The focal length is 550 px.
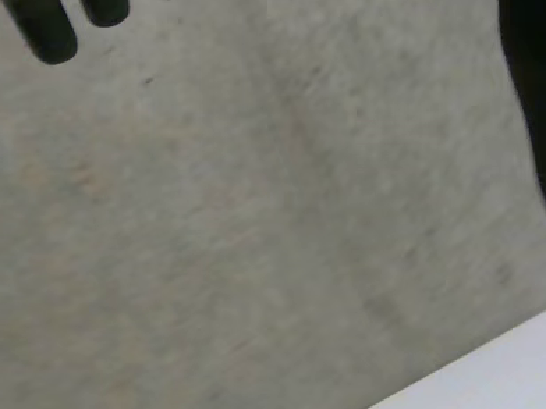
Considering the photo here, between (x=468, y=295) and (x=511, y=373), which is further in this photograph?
(x=468, y=295)

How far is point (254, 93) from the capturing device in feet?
2.29

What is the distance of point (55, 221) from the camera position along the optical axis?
2.115 ft

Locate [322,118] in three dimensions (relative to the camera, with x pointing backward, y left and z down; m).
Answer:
(-0.714, -0.065, -0.113)

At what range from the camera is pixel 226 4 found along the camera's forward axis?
2.282ft

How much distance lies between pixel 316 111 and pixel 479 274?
313 millimetres

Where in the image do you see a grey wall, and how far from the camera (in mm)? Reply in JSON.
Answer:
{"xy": [172, 258], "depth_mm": 669}

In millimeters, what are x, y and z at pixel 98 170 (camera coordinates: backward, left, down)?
(-656, 211, -42)

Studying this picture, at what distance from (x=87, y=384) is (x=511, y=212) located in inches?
23.41

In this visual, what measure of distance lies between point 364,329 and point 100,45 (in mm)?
488

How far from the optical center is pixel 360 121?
0.72 metres

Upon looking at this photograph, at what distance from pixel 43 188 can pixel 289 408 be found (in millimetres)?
400

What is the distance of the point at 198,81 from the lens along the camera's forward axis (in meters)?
0.68

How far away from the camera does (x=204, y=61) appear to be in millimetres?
687

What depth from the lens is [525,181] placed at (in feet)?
2.51

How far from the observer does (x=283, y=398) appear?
0.69 metres
